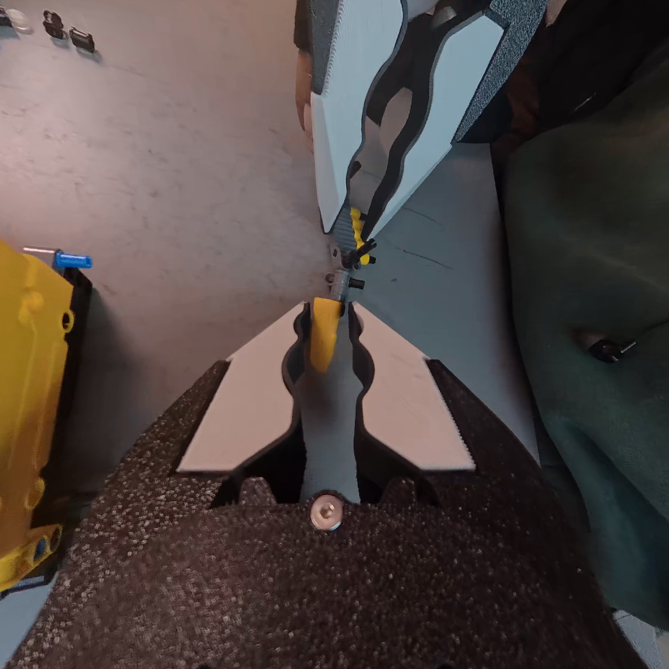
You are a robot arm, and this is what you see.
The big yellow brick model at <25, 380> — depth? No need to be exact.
approx. 7 centimeters

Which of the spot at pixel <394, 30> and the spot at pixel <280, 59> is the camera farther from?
the spot at pixel <280, 59>

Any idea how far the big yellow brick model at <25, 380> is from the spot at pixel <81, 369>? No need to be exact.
approx. 5 centimeters

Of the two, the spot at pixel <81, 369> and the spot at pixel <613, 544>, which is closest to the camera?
the spot at pixel <81, 369>

